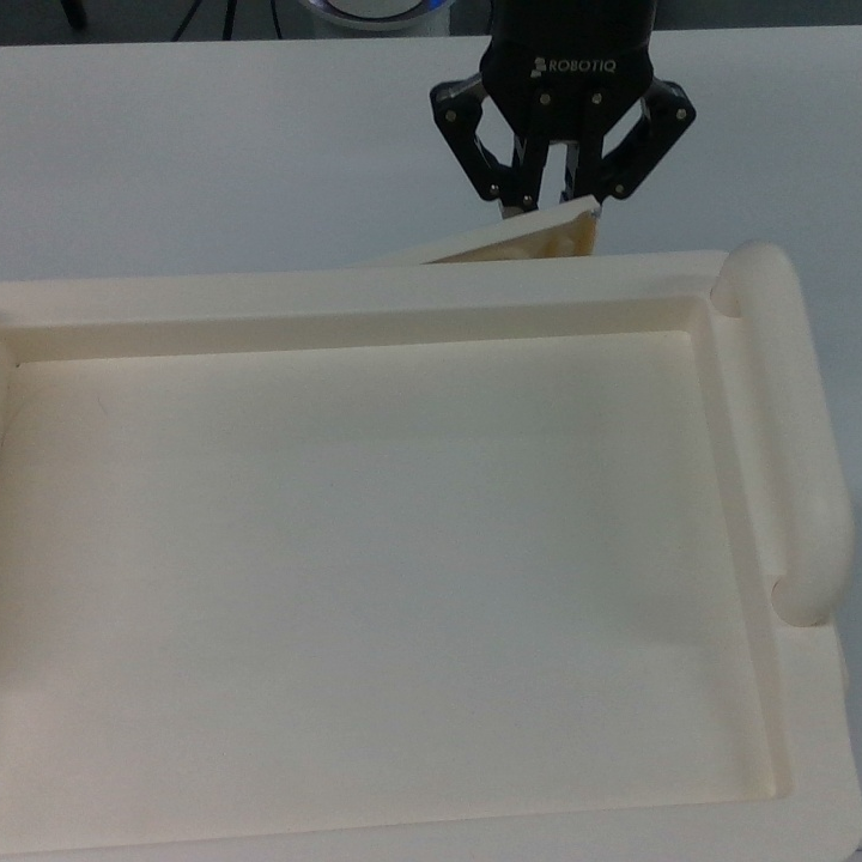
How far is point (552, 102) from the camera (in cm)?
51.2
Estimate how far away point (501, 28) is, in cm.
49.3
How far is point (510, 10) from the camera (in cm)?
48.3
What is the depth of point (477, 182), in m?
0.544
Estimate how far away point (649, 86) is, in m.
0.528
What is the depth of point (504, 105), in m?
0.520
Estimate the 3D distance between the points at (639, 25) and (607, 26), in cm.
1.9
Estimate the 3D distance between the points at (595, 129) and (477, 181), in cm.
6.4
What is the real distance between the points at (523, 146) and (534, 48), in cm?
5.6
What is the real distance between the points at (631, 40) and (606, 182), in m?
0.088
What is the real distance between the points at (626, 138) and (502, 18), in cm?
10.2
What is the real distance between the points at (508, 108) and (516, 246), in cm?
8.2
